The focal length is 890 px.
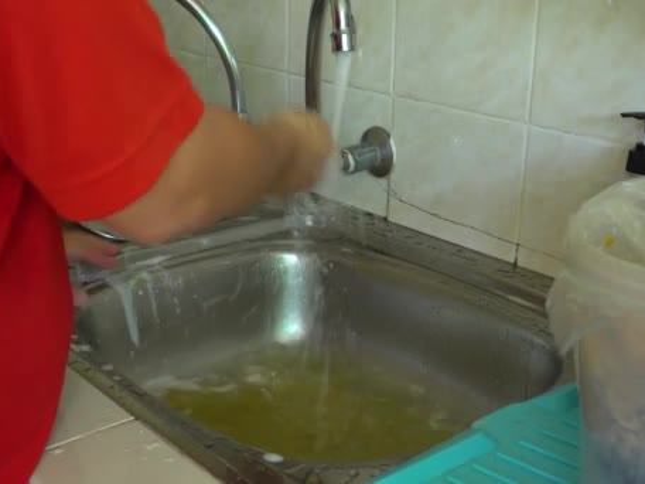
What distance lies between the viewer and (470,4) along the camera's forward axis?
102 centimetres

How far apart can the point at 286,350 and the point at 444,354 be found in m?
0.24

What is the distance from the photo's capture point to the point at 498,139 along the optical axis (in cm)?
102

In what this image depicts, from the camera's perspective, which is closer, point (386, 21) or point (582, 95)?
point (582, 95)

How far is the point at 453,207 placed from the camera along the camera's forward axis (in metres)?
1.10

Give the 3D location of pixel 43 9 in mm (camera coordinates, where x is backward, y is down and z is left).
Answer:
(-450, -118, 142)

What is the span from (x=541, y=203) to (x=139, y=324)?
1.68 ft

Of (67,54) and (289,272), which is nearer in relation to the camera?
(67,54)

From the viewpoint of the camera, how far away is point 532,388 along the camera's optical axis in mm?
970

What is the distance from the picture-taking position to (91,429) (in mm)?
718

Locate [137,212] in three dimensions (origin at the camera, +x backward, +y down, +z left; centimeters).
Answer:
(-52, -2, 11)

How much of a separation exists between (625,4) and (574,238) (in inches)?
16.0

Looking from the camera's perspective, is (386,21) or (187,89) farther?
(386,21)

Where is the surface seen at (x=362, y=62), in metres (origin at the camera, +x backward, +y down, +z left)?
(-1.17, -0.24, -0.05)

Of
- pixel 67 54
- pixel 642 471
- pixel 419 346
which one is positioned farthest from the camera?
pixel 419 346

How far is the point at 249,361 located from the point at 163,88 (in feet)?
2.38

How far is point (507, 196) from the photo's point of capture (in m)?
1.03

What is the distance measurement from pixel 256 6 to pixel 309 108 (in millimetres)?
223

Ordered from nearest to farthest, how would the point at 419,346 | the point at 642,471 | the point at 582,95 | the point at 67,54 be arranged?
the point at 67,54
the point at 642,471
the point at 582,95
the point at 419,346

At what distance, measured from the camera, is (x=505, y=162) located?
1.02 meters

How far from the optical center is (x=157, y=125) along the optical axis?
0.50 m

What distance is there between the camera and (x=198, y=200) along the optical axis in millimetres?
548

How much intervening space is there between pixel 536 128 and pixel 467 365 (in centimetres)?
29
